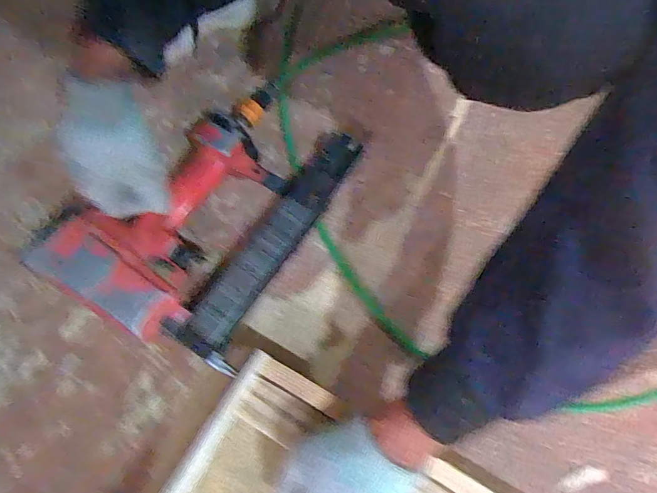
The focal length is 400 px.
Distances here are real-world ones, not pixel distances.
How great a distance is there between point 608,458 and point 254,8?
2.233 ft

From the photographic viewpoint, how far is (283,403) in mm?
379

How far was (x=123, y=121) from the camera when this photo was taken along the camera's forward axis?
44.0 centimetres

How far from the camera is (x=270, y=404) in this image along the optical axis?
375mm

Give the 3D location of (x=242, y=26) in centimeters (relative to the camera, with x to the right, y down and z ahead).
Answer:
(-12.1, -31.2, 56.5)

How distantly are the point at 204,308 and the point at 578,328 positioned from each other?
1.063 feet

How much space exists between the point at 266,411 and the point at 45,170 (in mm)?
526

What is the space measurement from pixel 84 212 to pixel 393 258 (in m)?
0.342

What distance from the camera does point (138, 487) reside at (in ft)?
1.290

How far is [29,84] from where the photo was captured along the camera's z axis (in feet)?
1.805

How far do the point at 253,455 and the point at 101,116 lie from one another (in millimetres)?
373

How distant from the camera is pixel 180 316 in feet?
1.309

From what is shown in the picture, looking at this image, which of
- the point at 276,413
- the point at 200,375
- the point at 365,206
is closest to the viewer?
the point at 276,413

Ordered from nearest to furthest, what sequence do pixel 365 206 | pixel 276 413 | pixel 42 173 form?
pixel 276 413, pixel 365 206, pixel 42 173

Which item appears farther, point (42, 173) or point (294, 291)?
point (42, 173)

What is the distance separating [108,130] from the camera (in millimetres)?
412

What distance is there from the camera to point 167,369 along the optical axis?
420 millimetres

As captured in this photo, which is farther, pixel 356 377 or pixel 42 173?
pixel 42 173

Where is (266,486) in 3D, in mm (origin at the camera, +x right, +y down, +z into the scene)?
(-60, 233, 388)

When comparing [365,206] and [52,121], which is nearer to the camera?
[365,206]

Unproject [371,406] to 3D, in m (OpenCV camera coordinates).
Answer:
(0.044, 0.162, 0.408)

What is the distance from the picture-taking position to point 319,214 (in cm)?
46.8

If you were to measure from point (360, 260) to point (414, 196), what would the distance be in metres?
0.106
